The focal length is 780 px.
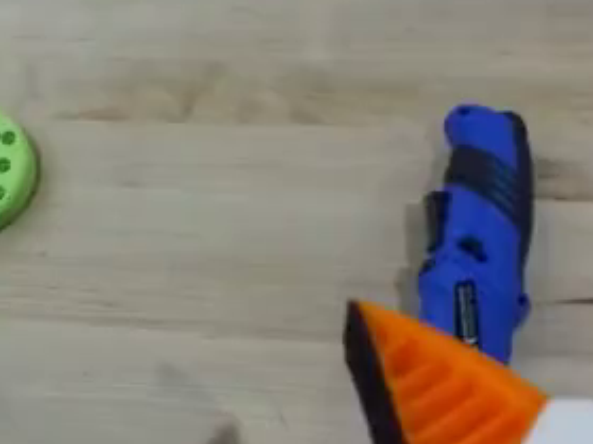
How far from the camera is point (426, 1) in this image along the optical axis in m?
0.525

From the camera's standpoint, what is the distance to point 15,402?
0.431 metres

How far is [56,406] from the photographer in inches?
16.92

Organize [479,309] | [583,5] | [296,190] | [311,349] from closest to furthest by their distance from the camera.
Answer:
[479,309] < [311,349] < [296,190] < [583,5]

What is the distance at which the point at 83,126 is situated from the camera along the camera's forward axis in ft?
1.630

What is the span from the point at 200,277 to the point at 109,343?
6.7 centimetres

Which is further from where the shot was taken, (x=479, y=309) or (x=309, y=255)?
(x=309, y=255)

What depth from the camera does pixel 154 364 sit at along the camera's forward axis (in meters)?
0.439

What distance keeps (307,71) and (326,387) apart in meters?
0.202

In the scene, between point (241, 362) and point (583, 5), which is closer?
point (241, 362)

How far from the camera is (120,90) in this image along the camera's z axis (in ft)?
1.661

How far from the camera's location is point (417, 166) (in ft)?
1.585

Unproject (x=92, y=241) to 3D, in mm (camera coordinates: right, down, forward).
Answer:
(-125, 11, 467)

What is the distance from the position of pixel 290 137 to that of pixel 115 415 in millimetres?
200

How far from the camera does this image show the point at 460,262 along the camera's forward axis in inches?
16.53

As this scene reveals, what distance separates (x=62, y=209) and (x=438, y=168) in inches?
9.03

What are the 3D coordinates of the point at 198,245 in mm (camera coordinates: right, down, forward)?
(-59, 14, 466)

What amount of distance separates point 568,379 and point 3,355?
1.036 feet

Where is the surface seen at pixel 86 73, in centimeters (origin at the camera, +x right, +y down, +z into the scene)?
(-14.1, -10.0, 51.2)

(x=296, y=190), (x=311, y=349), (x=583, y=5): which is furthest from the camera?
(x=583, y=5)

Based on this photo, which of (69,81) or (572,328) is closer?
(572,328)

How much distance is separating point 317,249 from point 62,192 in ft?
0.538

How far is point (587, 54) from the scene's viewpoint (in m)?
0.508
